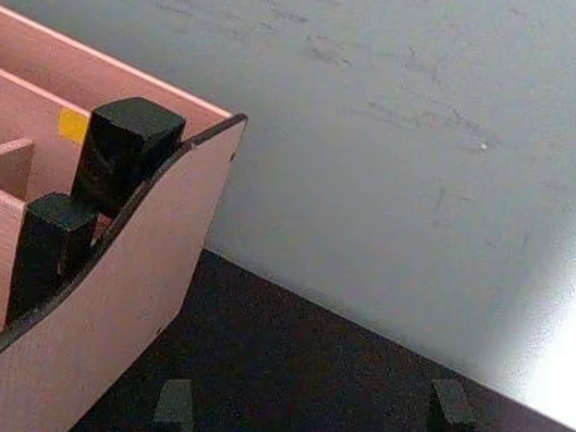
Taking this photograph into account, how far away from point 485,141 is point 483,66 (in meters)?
0.047

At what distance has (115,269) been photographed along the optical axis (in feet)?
0.774

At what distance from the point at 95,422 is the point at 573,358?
0.324 meters

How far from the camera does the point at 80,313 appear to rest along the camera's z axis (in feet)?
0.729

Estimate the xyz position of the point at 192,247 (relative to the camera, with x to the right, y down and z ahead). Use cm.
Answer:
(-5.3, 1.7, 32.8)

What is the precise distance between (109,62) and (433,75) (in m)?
0.197

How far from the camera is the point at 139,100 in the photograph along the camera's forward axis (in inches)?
9.95

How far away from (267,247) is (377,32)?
177mm

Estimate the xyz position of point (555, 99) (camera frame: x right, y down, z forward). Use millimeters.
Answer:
(164, -71, 359)

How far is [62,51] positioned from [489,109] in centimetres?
25.9

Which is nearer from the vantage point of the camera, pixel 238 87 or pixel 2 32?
pixel 2 32

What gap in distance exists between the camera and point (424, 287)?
42.8 cm

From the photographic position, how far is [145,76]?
0.319 metres

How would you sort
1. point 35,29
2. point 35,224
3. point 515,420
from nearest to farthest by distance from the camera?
point 35,224 → point 35,29 → point 515,420

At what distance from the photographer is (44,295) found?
21.1 centimetres

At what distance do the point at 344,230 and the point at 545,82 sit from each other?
0.164m

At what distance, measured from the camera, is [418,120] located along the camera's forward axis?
0.386 m

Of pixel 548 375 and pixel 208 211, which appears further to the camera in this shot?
pixel 548 375

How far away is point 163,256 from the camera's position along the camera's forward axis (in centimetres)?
29.0

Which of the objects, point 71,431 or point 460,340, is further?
point 460,340

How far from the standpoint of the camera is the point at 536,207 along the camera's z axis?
386 mm

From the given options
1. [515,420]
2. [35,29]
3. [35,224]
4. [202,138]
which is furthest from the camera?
[515,420]

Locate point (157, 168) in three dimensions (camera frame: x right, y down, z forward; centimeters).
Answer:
(-5.5, -2.0, 24.7)
